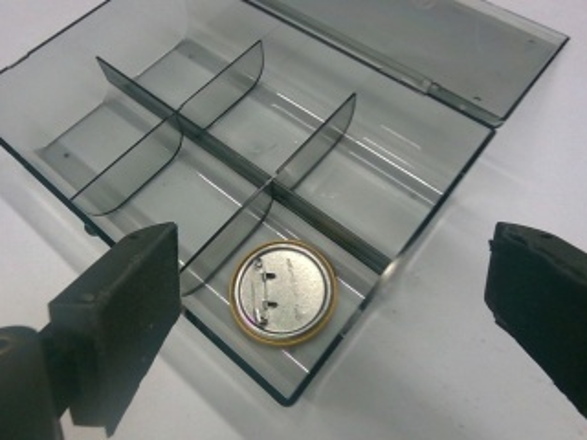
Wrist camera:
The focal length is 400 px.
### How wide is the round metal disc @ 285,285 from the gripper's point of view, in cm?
4

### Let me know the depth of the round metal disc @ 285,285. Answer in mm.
163

